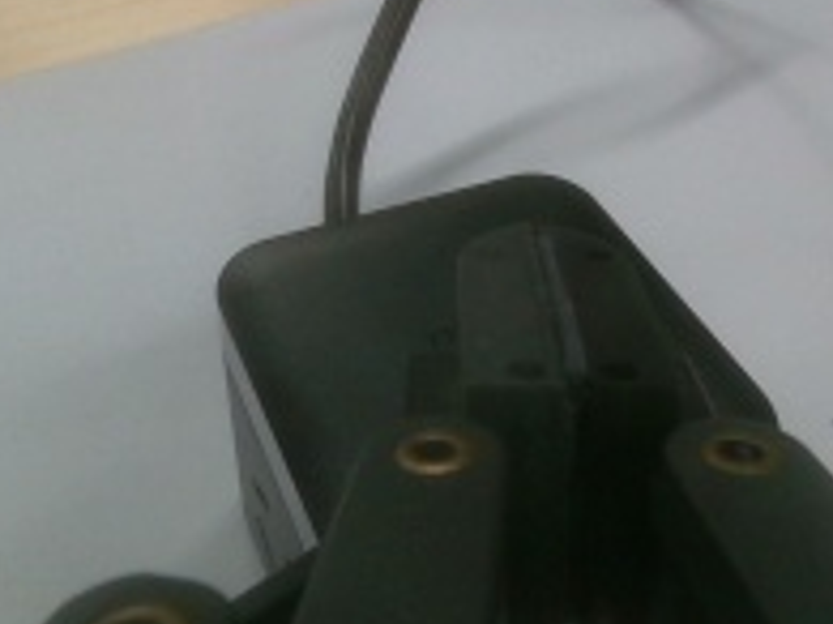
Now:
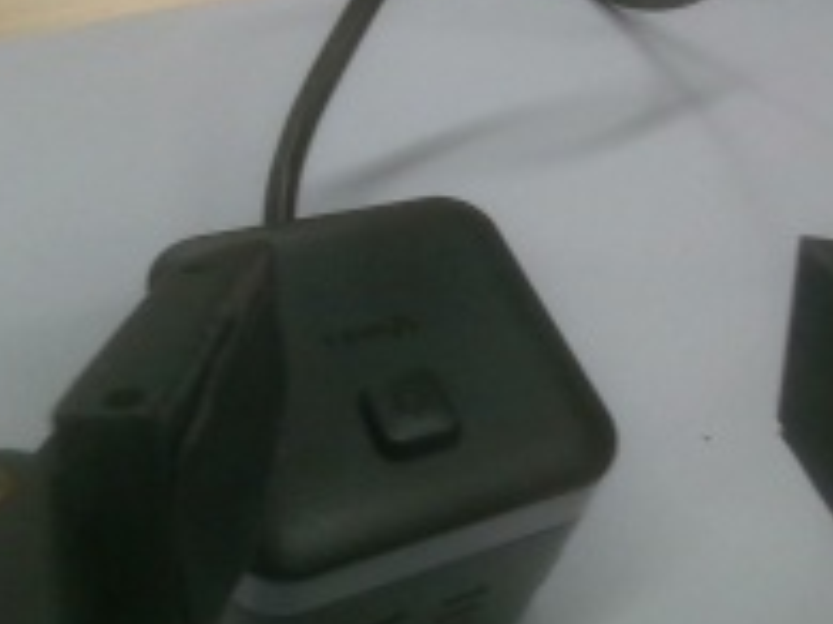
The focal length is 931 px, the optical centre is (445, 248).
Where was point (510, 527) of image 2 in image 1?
hidden
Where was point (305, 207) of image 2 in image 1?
[369, 203]
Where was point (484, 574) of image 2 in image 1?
hidden
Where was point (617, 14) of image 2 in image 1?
out of view
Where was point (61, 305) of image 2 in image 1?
[116, 342]
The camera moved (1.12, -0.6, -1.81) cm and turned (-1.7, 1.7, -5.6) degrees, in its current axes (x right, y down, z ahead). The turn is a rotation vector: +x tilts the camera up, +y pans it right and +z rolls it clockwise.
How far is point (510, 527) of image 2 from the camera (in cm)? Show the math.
Same point in image 1: hidden, so can't triangulate
Estimated depth ≈ 13.2 cm
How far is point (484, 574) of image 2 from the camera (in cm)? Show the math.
Same point in image 1: hidden, so can't triangulate
Estimated depth ≈ 14.3 cm
